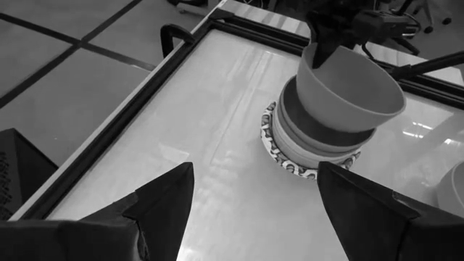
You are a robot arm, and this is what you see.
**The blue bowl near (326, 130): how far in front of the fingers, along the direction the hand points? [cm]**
22.1

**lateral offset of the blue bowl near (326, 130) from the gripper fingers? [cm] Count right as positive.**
12.2

